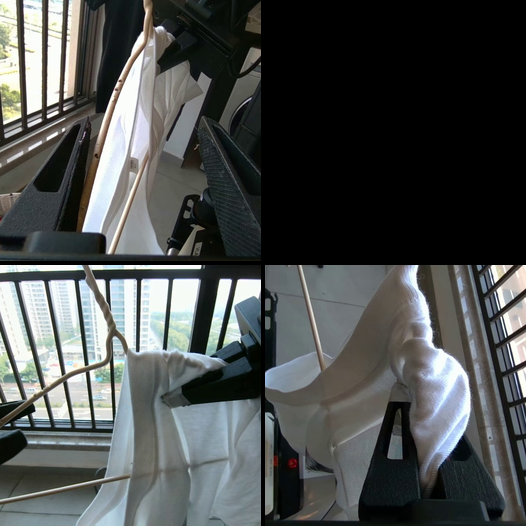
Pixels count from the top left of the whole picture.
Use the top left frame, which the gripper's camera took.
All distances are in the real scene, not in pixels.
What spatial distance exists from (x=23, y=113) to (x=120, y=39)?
0.594m

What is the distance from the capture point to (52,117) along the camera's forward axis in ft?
4.128

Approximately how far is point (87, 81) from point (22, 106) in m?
0.506

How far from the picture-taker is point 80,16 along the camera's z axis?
1206 mm

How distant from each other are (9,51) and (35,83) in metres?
0.201

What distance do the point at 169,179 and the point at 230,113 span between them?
0.576m

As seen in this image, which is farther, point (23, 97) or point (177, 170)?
point (177, 170)

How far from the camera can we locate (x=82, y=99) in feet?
4.893

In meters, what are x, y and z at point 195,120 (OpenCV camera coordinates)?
(0.416, -0.067, 1.538)

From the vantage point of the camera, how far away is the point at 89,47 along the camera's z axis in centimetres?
137.8

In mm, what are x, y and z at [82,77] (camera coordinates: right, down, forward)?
(-297, -324, 1441)

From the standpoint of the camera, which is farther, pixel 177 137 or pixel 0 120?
pixel 177 137

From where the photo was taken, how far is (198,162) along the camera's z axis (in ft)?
5.456

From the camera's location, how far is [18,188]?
109.9cm

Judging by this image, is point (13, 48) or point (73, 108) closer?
point (13, 48)

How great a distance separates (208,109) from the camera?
1507mm

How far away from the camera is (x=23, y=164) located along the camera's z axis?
42.49 inches
